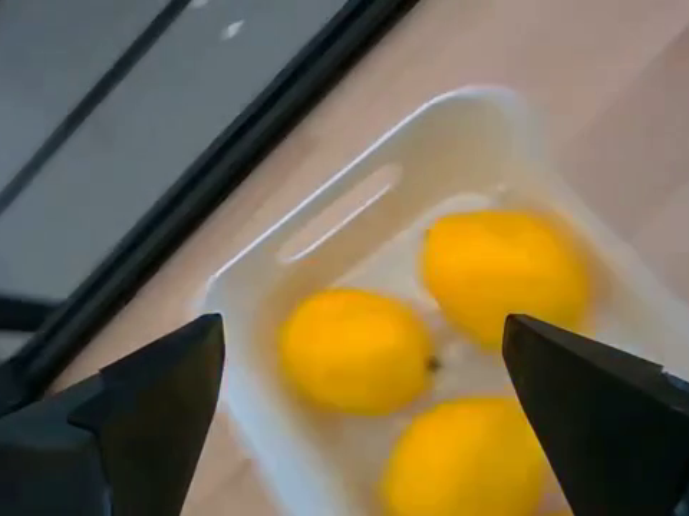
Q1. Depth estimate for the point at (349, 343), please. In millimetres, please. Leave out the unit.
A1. 175

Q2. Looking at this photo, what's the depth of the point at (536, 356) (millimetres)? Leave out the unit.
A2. 96

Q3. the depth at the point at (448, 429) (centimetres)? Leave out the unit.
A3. 16.4

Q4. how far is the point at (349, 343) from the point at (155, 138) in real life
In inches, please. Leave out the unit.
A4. 50.2

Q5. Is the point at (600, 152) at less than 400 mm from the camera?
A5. Yes

